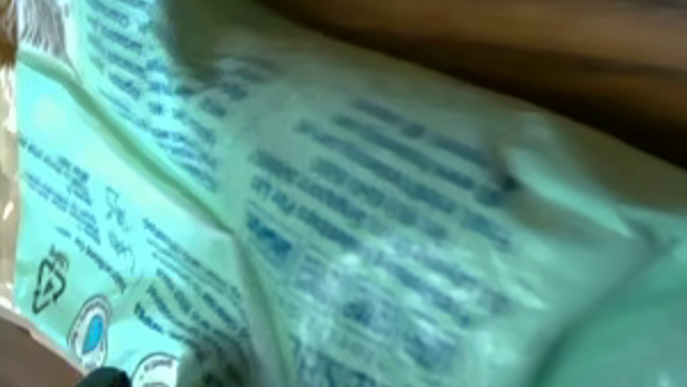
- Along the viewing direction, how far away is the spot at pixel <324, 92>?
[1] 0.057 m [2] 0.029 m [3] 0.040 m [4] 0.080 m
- 4
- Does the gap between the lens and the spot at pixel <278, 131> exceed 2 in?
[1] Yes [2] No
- 1
